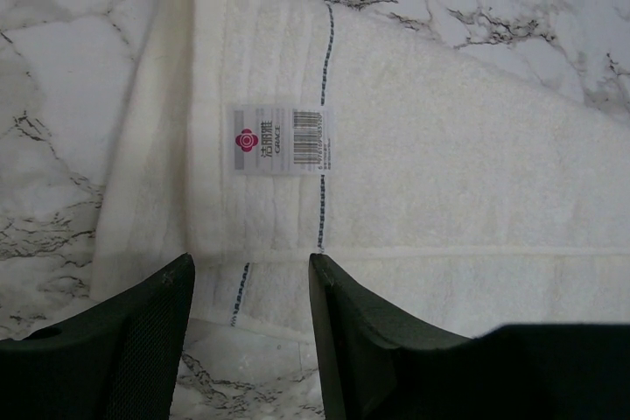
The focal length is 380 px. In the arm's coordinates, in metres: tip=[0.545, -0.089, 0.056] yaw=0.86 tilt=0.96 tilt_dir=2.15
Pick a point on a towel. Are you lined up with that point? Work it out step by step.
Towel: pixel (468, 209)
Where the gripper would land if lowered straight down: (226, 255)
Error right in the image ≈ 0.151 m
Error up in the image ≈ 0.023 m
Image right, in the arm's axes = (cos(yaw), sin(yaw)) = (cos(0.86), sin(0.86)) = (0.652, 0.758)
Image up, in the arm's axes = (-sin(yaw), cos(yaw)) = (-0.758, 0.652)
Move = error right · image right + error up · image up = 0.151 · (0.652, 0.758) + 0.023 · (-0.758, 0.652) = (0.081, 0.129) m
Goal = tip + move = (0.545, -0.089) + (0.081, 0.129) = (0.626, 0.040) m
Length of the move = √(0.081² + 0.129²) = 0.152 m
Lined up (within 0.02 m)? 0.152 ≥ 0.02, so no
